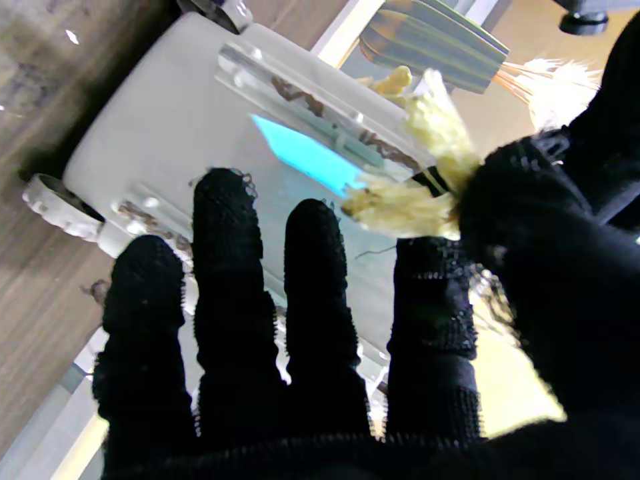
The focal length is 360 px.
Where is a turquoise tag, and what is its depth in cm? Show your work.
Pixel: (305, 156)
Opposite edges: (296, 169), (314, 140)
Size in the image = √((314 − 296)² + (169 − 140)²) = 34 px
Physical size ≈ 2.1 cm
Depth = focal length × physical size ÷ size in the image = 360 × 2.1 ÷ 34 = 22.2 cm
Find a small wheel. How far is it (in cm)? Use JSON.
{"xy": [57, 207], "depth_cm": 22.7}
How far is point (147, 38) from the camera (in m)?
0.255
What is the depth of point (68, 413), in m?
0.453
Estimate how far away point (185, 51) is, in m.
0.240
